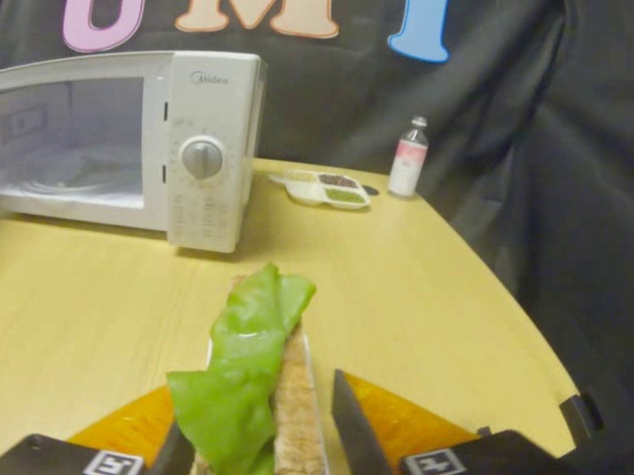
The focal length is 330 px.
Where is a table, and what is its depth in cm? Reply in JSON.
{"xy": [45, 327], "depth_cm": 25.7}
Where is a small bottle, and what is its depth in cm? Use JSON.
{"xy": [408, 157], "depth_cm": 62.1}
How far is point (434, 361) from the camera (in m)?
0.284
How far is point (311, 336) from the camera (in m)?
0.306
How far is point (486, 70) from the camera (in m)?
0.583
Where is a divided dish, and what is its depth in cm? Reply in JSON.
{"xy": [325, 188], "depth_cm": 63.3}
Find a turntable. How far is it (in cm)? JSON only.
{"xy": [81, 174], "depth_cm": 42.6}
